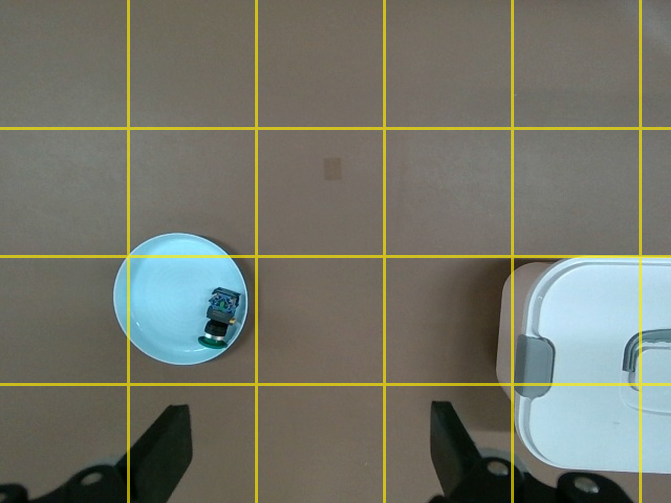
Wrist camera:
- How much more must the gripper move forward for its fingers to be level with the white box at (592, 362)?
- approximately 259 millimetres
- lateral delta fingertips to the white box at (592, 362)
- right 280 millimetres
